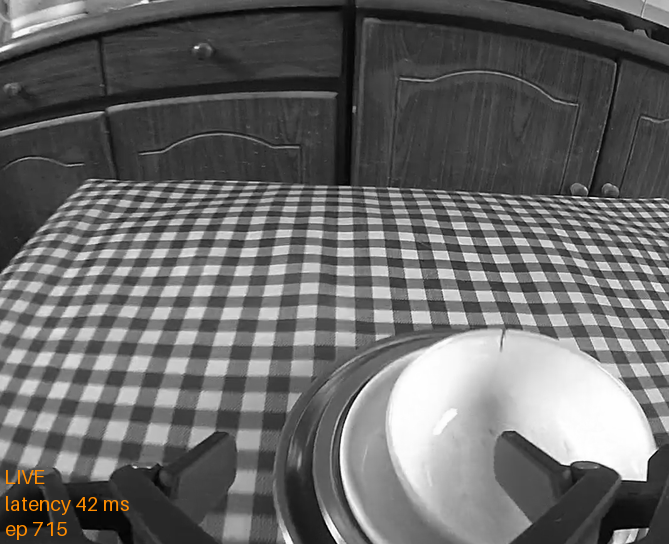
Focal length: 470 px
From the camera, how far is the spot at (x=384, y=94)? 606 mm
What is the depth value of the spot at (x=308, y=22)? 568 mm
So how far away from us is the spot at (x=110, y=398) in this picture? 292 mm
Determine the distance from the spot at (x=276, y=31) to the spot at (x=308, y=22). 44 mm
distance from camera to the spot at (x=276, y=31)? 576 mm
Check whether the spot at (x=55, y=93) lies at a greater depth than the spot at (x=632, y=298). Yes
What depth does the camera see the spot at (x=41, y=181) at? 703 mm
